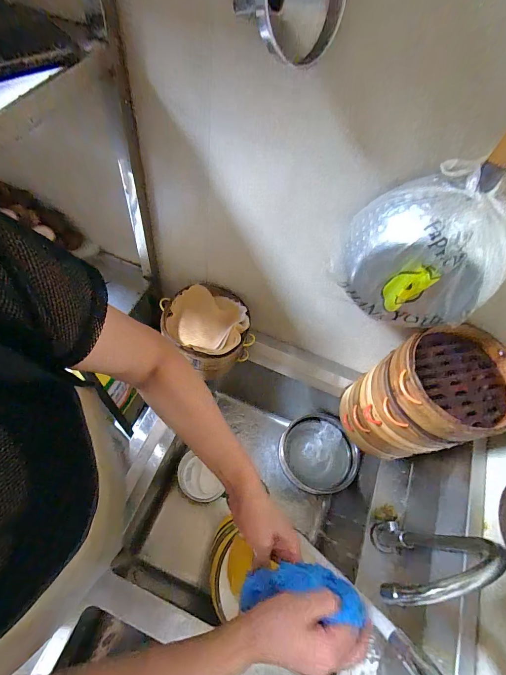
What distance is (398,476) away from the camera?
0.668 meters

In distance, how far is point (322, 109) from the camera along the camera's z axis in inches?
17.08

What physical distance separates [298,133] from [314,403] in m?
0.595

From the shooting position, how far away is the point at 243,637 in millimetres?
284

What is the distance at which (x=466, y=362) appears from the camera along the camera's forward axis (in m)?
0.533

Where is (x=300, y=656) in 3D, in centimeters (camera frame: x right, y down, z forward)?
(4.5, 30.8, 27.5)

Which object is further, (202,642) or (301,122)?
(301,122)

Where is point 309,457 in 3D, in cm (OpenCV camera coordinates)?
(14.5, 32.4, 82.3)

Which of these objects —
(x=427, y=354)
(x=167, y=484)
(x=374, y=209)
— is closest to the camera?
(x=374, y=209)

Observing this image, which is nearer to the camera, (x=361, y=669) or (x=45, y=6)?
(x=45, y=6)

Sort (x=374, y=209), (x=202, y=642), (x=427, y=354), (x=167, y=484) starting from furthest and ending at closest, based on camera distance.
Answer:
(x=167, y=484), (x=427, y=354), (x=374, y=209), (x=202, y=642)

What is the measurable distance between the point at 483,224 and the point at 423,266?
0.064 m

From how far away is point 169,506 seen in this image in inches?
30.83

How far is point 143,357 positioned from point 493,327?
561 millimetres

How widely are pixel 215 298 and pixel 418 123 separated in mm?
421

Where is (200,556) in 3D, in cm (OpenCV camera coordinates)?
(-13.4, 55.1, 72.4)

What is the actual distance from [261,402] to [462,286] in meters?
0.592

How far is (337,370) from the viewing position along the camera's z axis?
764 millimetres

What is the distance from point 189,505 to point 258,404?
1.112 feet

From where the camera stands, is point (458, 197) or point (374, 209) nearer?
point (458, 197)

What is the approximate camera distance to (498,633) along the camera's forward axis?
1.266 feet

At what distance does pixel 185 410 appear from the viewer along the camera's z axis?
1.249 ft

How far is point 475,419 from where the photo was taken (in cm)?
48.6
